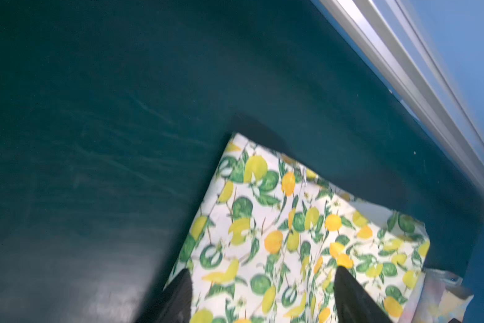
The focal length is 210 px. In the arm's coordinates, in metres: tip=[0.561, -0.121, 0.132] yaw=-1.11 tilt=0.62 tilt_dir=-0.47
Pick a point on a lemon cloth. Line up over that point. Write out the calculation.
Lemon cloth: pixel (278, 226)
Going straight down, the gripper lands at: (209, 195)
Gap right in the picture ≈ 0.065 m
Gap up in the picture ≈ -0.039 m
Picture right, in the arm's axes = (cos(yaw), sin(yaw)) = (cos(-1.11), sin(-1.11)) = (0.445, -0.896)
Picture up, in the arm's axes = (-sin(yaw), cos(yaw)) = (0.896, 0.445)
Move = gap right · picture right + gap up · picture up = 0.065 · (0.445, -0.896) + (-0.039) · (0.896, 0.445) = (-0.006, -0.076) m
Goal = tip + move = (0.561, -0.121) + (-0.006, -0.076) = (0.555, -0.197) m
Distance to move = √((-0.006)² + (-0.076)²) = 0.076 m
Lined up before the move (within 0.02 m)? 0.076 ≥ 0.02, so no
